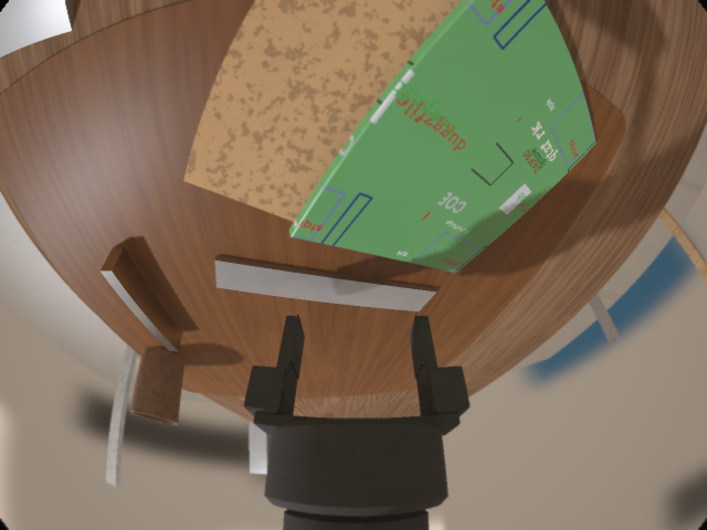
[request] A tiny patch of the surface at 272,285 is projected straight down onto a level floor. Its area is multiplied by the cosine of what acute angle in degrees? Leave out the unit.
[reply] 0
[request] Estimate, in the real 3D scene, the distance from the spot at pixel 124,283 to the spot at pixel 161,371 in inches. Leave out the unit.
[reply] 5.4
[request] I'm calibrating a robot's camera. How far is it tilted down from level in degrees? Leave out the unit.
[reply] 41
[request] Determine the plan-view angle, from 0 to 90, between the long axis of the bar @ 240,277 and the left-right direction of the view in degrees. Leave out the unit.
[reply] 20
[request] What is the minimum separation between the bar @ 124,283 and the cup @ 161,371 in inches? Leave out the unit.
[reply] 2.1
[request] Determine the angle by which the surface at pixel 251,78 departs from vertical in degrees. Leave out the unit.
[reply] 90
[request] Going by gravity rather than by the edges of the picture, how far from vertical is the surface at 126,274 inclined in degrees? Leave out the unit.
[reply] 0
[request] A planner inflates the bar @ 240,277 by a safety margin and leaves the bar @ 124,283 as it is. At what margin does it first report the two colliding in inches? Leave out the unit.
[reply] 2.1
